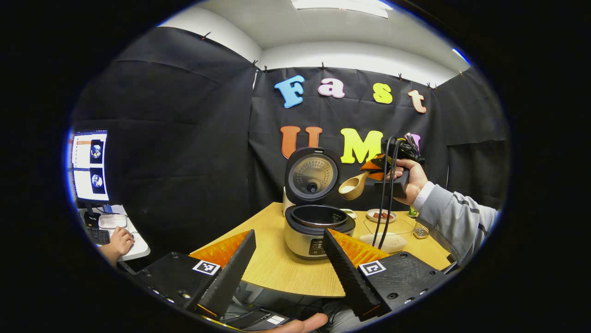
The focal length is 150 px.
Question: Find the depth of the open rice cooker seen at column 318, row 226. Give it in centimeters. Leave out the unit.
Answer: 36.7

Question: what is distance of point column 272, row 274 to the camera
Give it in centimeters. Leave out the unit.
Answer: 29.2

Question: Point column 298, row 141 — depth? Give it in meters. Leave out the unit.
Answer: 1.024

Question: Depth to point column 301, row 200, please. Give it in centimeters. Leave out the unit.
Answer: 53.7

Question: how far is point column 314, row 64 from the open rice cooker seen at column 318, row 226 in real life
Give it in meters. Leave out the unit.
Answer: 1.442

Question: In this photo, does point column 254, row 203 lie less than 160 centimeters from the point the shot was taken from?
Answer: Yes.

